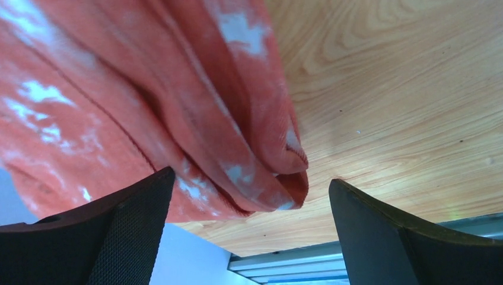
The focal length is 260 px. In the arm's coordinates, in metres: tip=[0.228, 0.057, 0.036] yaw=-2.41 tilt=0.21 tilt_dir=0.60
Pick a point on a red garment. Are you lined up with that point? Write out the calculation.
Red garment: pixel (143, 85)
Going straight down, the gripper lands at: (254, 177)
Gap right in the image ~ -0.057 m
Gap up in the image ~ 0.051 m
Image right, in the arm's axes = (cos(yaw), sin(yaw)) = (cos(-2.41), sin(-2.41)) = (-0.744, -0.668)
Image up, in the arm's axes = (-sin(yaw), cos(yaw)) = (0.668, -0.744)
Move = gap right * image right + gap up * image up = -0.057 * (-0.744, -0.668) + 0.051 * (0.668, -0.744) = (0.076, 0.000) m
New position = tip + move = (0.228, 0.057) + (0.076, 0.000) = (0.304, 0.057) m
Distance to move = sqrt(0.076**2 + 0.000**2) = 0.076 m
Lined up (within 0.02 m)? 0.076 >= 0.02, so no
